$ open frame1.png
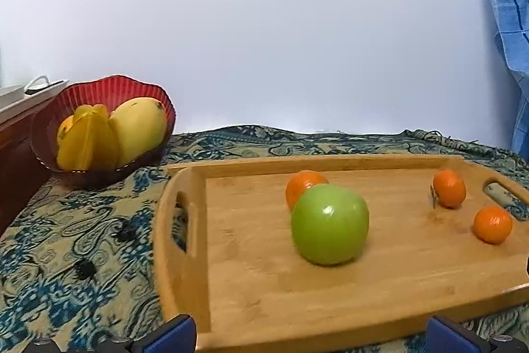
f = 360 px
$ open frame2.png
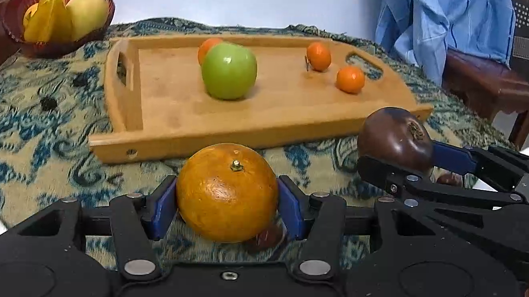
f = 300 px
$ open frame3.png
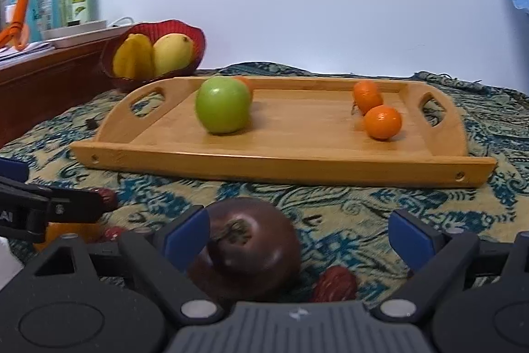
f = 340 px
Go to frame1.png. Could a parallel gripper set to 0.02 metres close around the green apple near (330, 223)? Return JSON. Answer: {"result": false}
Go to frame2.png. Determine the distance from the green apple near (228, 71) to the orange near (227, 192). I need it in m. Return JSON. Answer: {"result_m": 0.187}
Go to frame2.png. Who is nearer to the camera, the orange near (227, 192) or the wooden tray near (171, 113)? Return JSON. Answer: {"result": "orange"}
